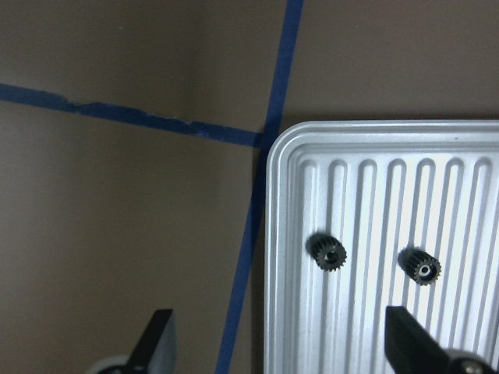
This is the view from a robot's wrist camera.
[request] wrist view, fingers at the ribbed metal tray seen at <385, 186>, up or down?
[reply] up
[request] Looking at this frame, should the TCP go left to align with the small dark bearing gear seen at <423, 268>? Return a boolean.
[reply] false
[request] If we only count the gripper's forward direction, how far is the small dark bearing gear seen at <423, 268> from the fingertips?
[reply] 0.094 meters
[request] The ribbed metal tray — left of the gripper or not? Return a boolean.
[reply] false
